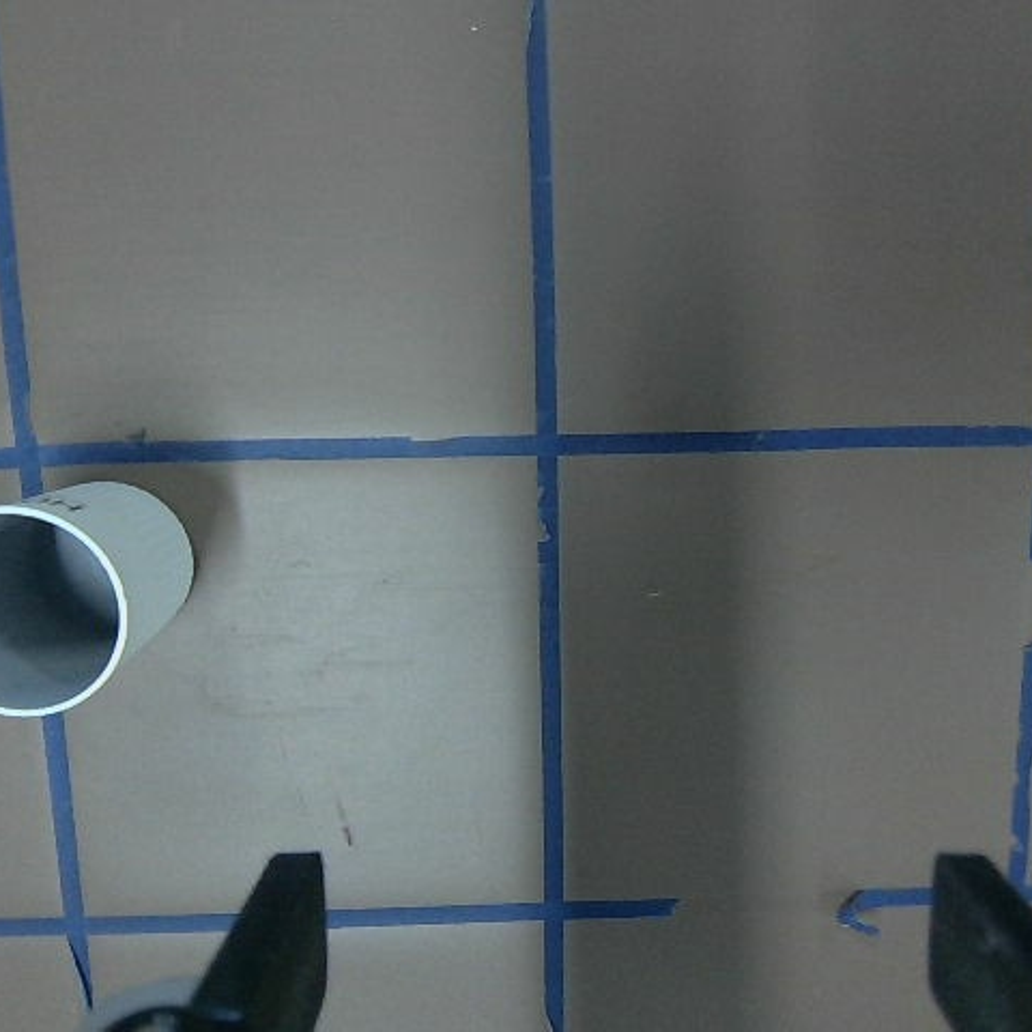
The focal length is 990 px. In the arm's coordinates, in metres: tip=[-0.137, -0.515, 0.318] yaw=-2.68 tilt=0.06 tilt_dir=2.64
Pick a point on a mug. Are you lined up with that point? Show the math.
Mug: pixel (37, 592)
Spot straight below the gripper: (545, 535)
Gap right in the picture ≈ -0.236 m
Gap up in the picture ≈ -0.022 m
Picture right, in the arm's axes = (cos(yaw), sin(yaw)) = (cos(-2.68), sin(-2.68)) = (-0.895, -0.445)
Picture up, in the arm's axes = (-sin(yaw), cos(yaw)) = (0.445, -0.895)
Move = gap right × picture right + gap up × picture up = -0.236 × (-0.895, -0.445) + (-0.022) × (0.445, -0.895) = (0.201, 0.125) m
Target = tip + move = (-0.137, -0.515) + (0.201, 0.125) = (0.064, -0.390) m
Length of the move = √(0.201² + 0.125²) = 0.237 m
Lined up (within 0.02 m)? 0.237 ≥ 0.02, so no
